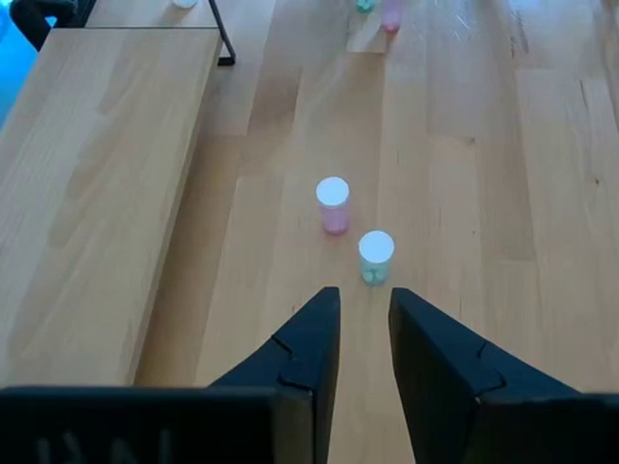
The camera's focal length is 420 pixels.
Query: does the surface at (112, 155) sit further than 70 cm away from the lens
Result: No.
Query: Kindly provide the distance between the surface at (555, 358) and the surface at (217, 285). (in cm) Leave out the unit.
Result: 29.0
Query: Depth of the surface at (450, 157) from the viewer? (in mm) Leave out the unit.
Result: 409
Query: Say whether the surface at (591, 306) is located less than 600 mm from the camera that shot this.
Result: Yes.
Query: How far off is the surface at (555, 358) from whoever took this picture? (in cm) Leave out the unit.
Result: 32.2
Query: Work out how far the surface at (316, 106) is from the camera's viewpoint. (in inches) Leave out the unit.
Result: 17.9
